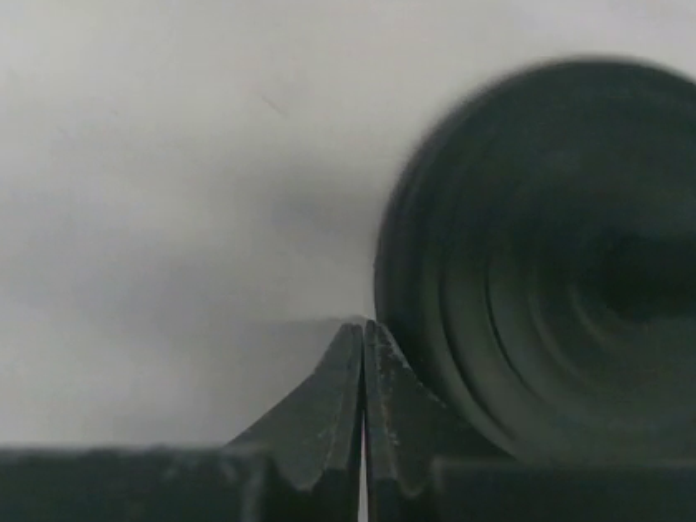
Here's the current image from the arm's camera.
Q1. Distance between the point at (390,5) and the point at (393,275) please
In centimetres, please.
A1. 6.8

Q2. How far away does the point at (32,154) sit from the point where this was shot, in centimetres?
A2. 14.7

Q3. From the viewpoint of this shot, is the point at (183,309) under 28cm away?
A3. yes

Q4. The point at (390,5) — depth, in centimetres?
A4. 16.2

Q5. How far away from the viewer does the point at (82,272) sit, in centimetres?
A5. 14.6

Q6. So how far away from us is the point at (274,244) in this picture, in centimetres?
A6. 15.2

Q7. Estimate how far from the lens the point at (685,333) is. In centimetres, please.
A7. 15.6

